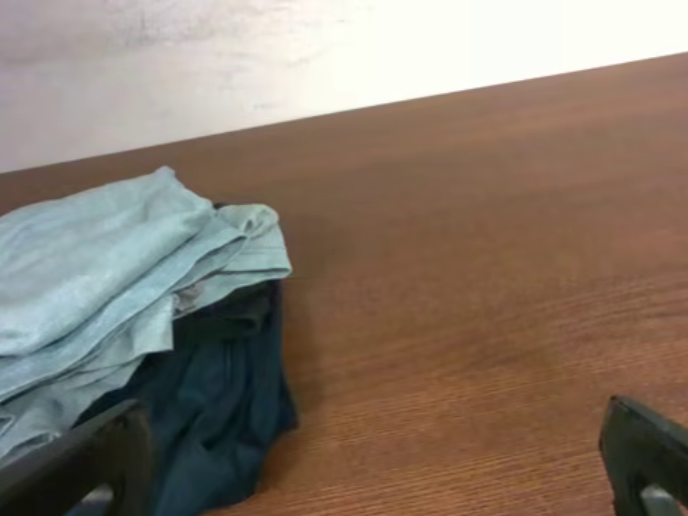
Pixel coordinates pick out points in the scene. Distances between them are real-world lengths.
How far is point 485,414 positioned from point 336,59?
460 millimetres

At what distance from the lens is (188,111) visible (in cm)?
58.8

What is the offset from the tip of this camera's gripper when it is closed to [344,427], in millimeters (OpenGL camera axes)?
(-6, -61, -166)

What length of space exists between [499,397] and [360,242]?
0.174m

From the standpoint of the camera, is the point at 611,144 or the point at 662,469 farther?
the point at 611,144

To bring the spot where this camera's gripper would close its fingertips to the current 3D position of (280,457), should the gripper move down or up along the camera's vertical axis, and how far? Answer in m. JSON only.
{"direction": "down", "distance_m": 0.074}

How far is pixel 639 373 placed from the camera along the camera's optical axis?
25.2 cm

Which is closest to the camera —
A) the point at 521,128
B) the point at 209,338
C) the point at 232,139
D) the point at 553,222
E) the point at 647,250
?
the point at 209,338

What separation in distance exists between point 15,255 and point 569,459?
324 millimetres

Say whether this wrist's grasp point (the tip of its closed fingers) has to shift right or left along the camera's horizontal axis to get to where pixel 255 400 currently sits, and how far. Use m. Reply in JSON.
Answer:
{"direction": "left", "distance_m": 0.052}

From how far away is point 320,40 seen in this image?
21.64 inches

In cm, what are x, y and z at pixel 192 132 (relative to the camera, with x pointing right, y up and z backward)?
(-19.0, 15.9, -60.5)

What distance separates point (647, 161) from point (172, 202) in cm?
40.7

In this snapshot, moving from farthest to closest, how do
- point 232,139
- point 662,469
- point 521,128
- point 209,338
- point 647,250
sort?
point 232,139, point 521,128, point 647,250, point 209,338, point 662,469

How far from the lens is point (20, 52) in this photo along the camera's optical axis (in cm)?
53.5

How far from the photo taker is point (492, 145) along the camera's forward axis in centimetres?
47.6

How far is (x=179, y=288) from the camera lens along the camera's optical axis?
255 millimetres

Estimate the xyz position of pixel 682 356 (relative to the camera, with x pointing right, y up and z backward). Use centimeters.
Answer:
(19.8, -5.7, -25.5)

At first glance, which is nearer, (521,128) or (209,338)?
(209,338)

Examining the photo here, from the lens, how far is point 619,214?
36.0cm

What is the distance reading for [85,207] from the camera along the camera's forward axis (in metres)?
0.303

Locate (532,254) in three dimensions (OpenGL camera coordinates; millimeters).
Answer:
(142, 3, -341)

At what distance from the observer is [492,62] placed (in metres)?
0.580

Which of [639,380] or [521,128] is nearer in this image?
[639,380]

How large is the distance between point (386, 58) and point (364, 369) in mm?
421

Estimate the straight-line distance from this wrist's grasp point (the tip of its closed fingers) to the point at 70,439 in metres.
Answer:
0.053

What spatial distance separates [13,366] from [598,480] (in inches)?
11.06
